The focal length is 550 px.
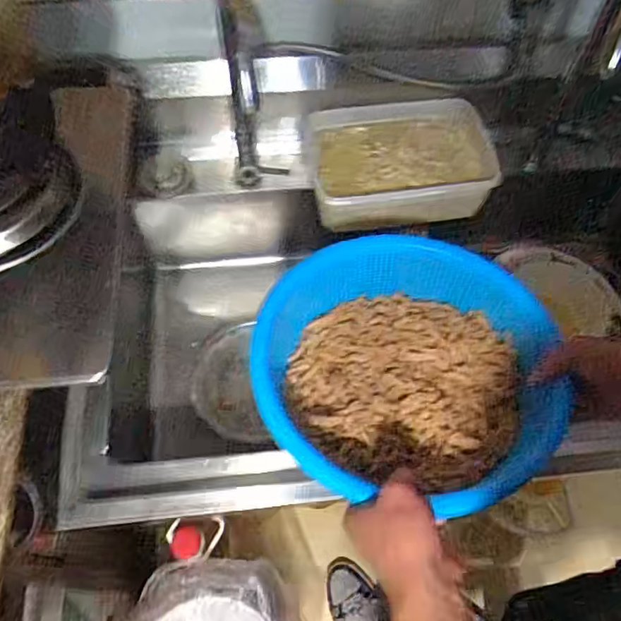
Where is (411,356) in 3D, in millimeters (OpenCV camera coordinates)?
(112, 51, 605)

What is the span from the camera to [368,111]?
2.708 feet

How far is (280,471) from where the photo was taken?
2.184ft

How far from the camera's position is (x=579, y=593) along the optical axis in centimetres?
42.8

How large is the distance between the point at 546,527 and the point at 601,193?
0.572 m

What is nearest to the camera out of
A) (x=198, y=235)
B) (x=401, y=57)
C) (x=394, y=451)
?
(x=394, y=451)

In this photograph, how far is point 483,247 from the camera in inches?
37.47

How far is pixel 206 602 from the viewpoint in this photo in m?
0.915

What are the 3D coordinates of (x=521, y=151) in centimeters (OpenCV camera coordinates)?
(32.5, -24.5, 83.8)

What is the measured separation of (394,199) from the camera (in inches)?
30.67

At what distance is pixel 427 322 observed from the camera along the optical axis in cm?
63.8

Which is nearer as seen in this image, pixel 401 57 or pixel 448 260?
pixel 448 260

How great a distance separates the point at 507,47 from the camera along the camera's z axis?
2.656 ft

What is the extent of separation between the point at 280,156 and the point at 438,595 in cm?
71.8

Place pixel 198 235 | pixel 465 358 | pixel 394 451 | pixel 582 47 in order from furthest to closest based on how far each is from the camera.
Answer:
pixel 198 235 > pixel 582 47 > pixel 465 358 > pixel 394 451

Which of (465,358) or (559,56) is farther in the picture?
(559,56)

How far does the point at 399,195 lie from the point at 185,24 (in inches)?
16.35

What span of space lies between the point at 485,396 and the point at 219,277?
1.970ft

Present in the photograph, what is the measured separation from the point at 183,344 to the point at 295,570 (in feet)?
2.727

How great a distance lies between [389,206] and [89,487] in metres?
0.541

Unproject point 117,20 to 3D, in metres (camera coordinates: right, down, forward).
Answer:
(-0.288, -0.433, 0.812)

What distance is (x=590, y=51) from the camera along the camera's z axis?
0.756 metres

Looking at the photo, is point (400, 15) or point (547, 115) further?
point (400, 15)
